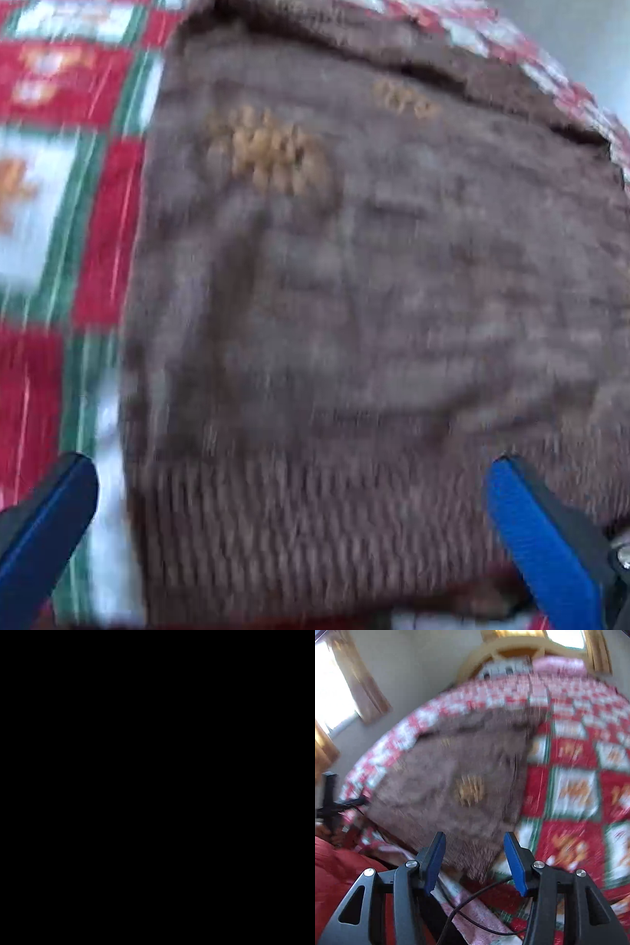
Q1. is the camera less than 0.8 m away from the surface at (454, 67)
Yes or no?
A1. yes

Q2. Depth to the surface at (156, 229), please. Report lengths in metres.
A2. 0.147 m

Q3. From the camera, how far is the surface at (323, 241) in metres?
A3. 0.176 m

Q4. In terms of distance to the camera, which is greater: the surface at (93, 570) or the surface at (487, 349)?
A4. the surface at (487, 349)

Q5. For the surface at (357, 467) and the surface at (203, 602), whose distance to the camera is larger?
A5. the surface at (357, 467)

Q6. How much is the distance from the surface at (93, 570) to the surface at (454, 67) in metres?
A6. 0.476 m

Q7. how far between the surface at (487, 349) and the surface at (357, 467)
Report lengths in metres.
A7. 0.080 m

